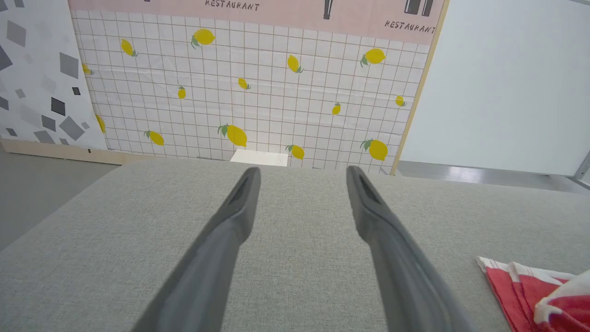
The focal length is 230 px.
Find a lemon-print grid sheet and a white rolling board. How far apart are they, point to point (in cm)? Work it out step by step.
Lemon-print grid sheet: pixel (168, 90), depth ~ 85.0 cm
White rolling board: pixel (503, 115), depth ~ 104.2 cm
Difference across the image ~ 147.9 cm
Depth difference = 104.2 - 85.0 = 19.2 cm
Distance = sqrt(difference across the image**2 + depth difference**2) = sqrt(147.9**2 + 19.2**2) = 149.1 cm
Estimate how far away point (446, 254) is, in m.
0.264
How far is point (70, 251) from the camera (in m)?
0.234
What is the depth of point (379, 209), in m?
0.088
